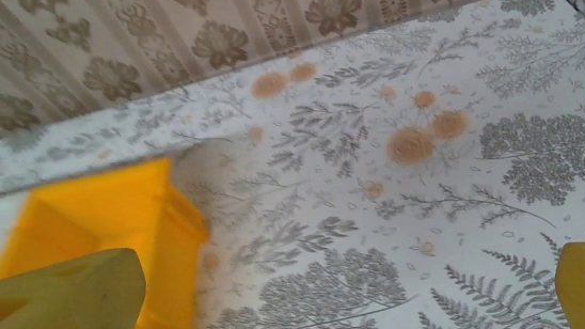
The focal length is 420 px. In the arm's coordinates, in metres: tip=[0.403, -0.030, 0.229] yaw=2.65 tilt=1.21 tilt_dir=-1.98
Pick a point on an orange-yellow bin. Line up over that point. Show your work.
Orange-yellow bin: at (160, 208)
Where the gripper would land: below the image
Gap right in the image ≈ -0.166 m
Gap up in the image ≈ 0.113 m
Image right, in the arm's axes = (cos(yaw), sin(yaw)) = (cos(2.65), sin(2.65)) = (-0.882, 0.472)
Image up, in the arm's axes = (-sin(yaw), cos(yaw)) = (-0.472, -0.882)
Move = gap right * image right + gap up * image up = -0.166 * (-0.882, 0.472) + 0.113 * (-0.472, -0.882) = (0.093, -0.178) m
New position = tip + move = (0.403, -0.030) + (0.093, -0.178) = (0.496, -0.208) m
Length of the move = sqrt(0.093^2 + (-0.178)^2) = 0.201 m
Already lined up (within 0.02 m)? 0.201 >= 0.02, so no
